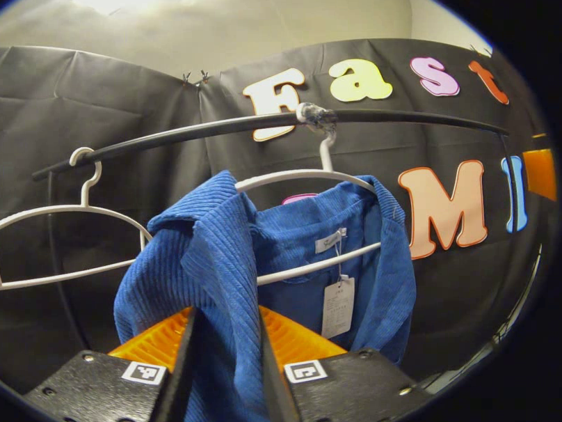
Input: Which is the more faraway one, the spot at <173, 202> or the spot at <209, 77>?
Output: The spot at <209, 77>
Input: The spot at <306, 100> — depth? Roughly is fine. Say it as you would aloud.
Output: Sixty-seven centimetres
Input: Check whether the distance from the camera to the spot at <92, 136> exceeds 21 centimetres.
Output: Yes
